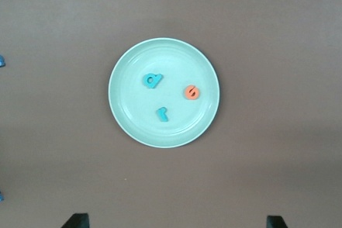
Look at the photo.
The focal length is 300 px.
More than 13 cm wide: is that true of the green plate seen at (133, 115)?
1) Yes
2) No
1)
